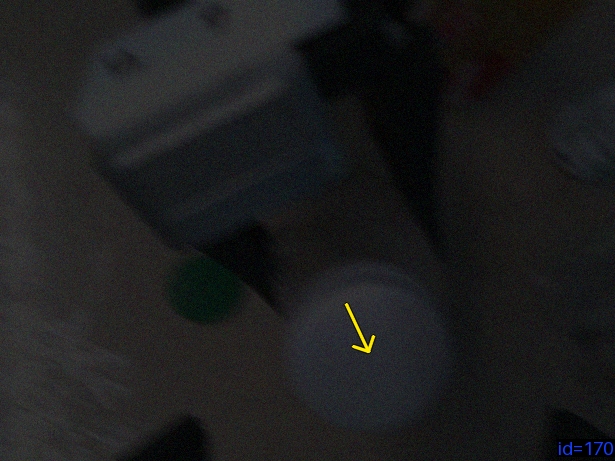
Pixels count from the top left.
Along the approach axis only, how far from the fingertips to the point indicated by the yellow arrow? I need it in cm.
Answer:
2.2
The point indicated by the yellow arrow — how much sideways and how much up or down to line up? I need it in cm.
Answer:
0.2 left, 0.4 up
